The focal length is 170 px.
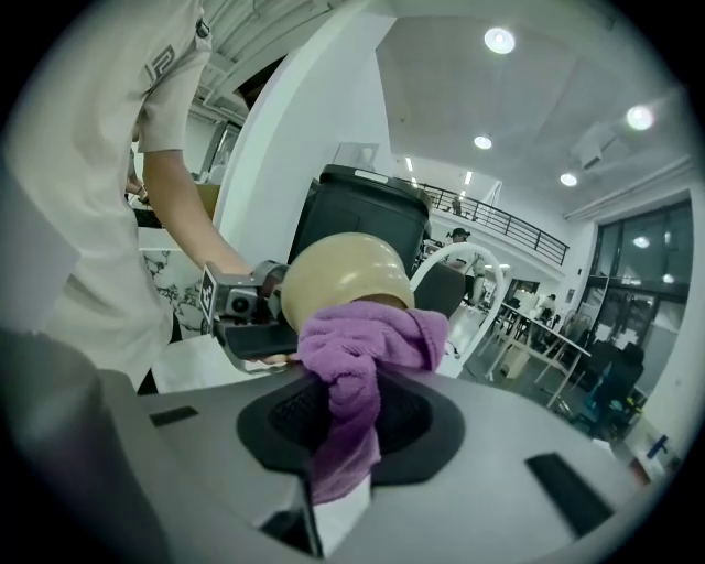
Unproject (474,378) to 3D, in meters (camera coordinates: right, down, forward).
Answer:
(1.108, 0.916, 1.183)

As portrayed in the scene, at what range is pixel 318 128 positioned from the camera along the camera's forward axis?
18.31 inches

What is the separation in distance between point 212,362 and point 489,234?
5.328 meters

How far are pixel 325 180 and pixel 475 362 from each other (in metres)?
2.099

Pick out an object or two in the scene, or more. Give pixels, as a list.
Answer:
- purple cloth [358,364]
- bowl [344,273]

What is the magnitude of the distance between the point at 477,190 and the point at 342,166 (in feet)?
17.013

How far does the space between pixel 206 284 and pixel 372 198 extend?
0.588 m

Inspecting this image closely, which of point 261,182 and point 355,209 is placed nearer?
point 261,182

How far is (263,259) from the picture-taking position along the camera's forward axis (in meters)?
0.545

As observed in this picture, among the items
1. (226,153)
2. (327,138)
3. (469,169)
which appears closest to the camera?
(327,138)

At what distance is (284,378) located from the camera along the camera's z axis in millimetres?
74

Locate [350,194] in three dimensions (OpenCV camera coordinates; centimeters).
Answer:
(-0.9, -32.5, 60.0)

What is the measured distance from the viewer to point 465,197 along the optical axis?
381.6 cm

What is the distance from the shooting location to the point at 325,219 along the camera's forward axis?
643mm

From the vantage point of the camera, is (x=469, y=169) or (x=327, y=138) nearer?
(x=327, y=138)

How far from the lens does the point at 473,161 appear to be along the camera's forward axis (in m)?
3.292

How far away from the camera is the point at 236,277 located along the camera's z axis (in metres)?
0.157

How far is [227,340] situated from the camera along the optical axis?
132 mm
